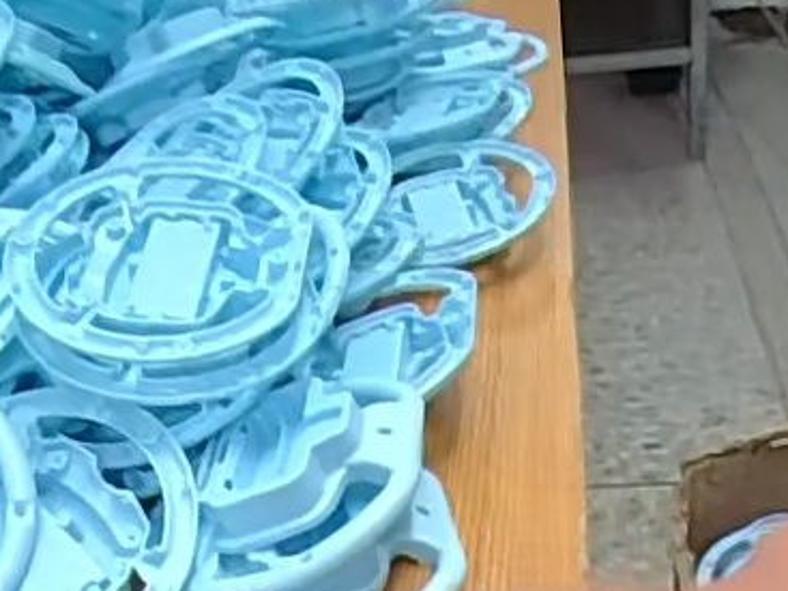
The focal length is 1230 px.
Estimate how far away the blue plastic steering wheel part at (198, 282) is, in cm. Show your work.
Edge pixels: (3, 273), (347, 273)
Real size ≈ 12.0 cm
Apparent size = 347 − 3 = 344 px
Distance = focal length × real size ÷ apparent size = 1230 × 12.0 ÷ 344 = 42.9 cm
